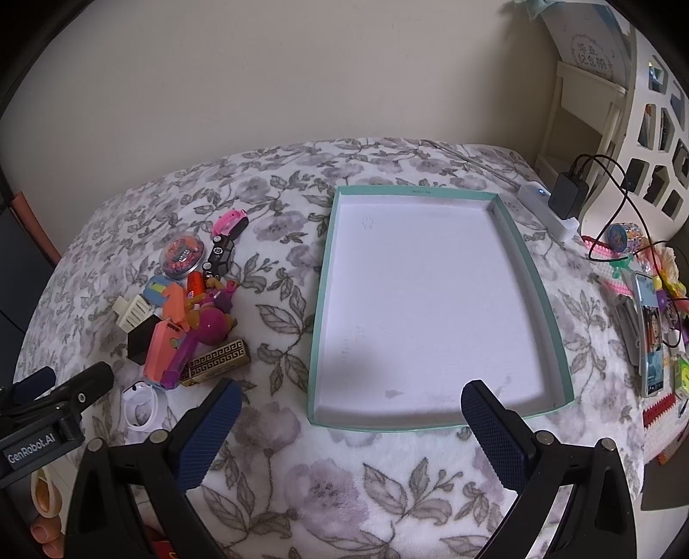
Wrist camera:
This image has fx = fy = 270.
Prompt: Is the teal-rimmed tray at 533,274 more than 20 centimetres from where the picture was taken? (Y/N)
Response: Y.

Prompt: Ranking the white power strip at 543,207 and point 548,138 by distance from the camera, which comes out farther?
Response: point 548,138

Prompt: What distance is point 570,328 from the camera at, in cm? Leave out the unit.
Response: 22.6

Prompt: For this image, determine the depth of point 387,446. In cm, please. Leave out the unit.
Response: 19.0

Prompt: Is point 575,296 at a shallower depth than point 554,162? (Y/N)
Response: Y.

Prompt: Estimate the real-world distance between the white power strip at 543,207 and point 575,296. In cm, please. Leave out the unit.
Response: 15.4

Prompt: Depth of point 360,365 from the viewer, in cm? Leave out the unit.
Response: 23.0

